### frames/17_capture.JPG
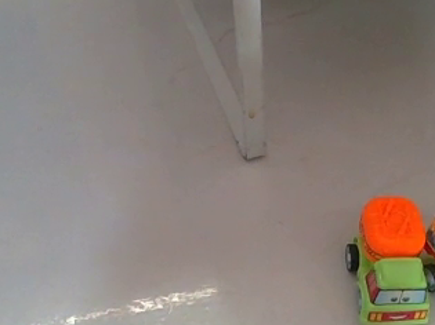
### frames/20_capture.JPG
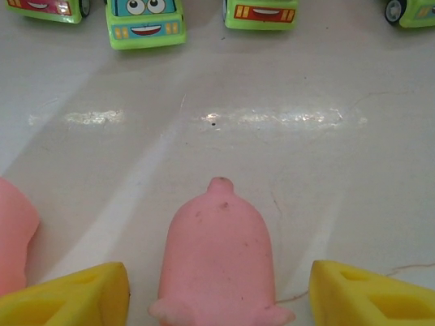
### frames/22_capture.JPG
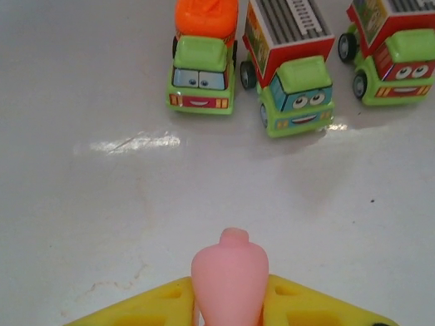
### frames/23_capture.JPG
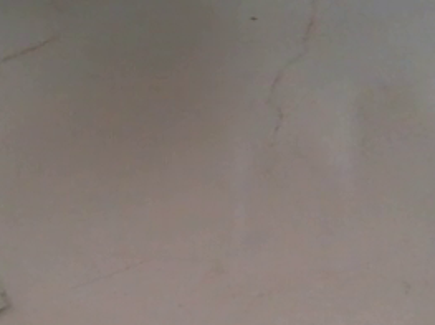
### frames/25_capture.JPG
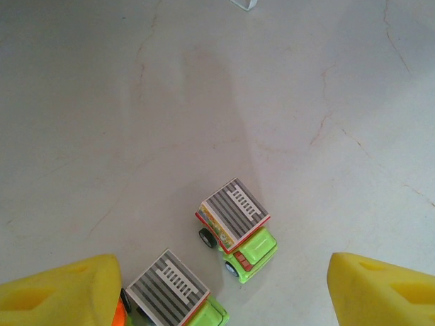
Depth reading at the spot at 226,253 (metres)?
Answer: 0.156 m or so.
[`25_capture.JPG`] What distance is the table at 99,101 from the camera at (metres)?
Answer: That's 0.206 m.
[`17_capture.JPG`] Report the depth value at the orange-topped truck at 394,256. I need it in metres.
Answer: That's 0.221 m.
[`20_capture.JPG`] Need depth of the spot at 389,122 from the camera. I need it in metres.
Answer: Its depth is about 0.126 m.
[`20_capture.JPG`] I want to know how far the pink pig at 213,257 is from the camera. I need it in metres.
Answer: 0.076 m from the camera.
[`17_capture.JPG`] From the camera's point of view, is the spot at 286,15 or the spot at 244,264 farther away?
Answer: The spot at 286,15.
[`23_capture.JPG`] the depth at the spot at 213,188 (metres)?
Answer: 0.253 m, roughly.
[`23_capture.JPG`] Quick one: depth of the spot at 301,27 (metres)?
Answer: 0.321 m, roughly.
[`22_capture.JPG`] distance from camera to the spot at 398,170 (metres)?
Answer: Approximately 0.137 m.
